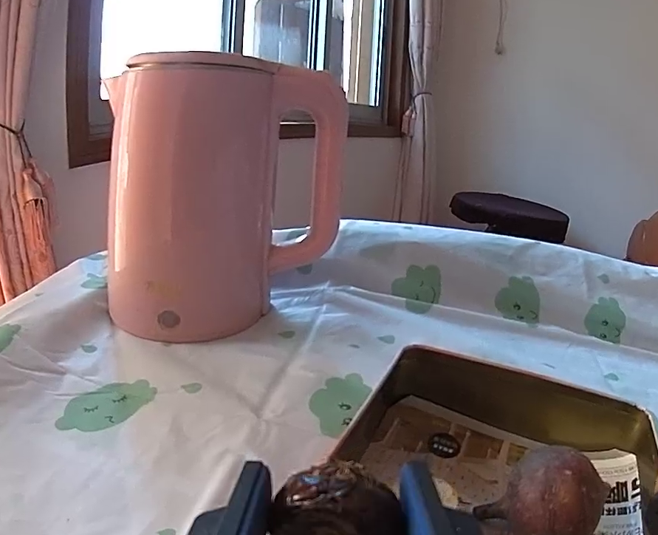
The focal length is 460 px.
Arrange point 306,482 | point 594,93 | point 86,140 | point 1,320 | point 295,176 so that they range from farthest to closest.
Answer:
point 594,93
point 295,176
point 86,140
point 1,320
point 306,482

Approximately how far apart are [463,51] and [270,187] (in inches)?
96.90

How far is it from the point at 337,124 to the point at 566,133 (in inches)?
91.70

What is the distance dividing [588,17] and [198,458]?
2.735 metres

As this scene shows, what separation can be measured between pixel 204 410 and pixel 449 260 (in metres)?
0.266

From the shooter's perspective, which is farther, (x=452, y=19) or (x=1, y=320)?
(x=452, y=19)

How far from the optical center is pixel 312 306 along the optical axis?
39.1cm

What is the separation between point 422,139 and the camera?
2284 mm

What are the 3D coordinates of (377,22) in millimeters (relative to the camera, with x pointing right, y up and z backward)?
(241, 1295, -2105)

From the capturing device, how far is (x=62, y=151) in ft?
2.836

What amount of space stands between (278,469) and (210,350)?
0.133m

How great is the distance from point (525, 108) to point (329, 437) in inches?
98.67

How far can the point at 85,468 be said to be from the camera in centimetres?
19.4

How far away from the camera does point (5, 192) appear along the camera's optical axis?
673 millimetres

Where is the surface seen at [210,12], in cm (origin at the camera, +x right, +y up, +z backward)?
(-37.0, 83.4, -125.1)

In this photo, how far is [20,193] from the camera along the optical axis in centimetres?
69.2

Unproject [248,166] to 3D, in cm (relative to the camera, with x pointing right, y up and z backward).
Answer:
(-5.8, 7.5, -32.4)

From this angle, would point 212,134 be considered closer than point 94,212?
Yes

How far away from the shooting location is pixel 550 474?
0.152 m

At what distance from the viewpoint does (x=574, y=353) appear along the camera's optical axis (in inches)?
13.26

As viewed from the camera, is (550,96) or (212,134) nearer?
(212,134)

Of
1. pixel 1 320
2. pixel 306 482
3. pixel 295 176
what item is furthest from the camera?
pixel 295 176

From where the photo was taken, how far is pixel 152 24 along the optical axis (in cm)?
108.0
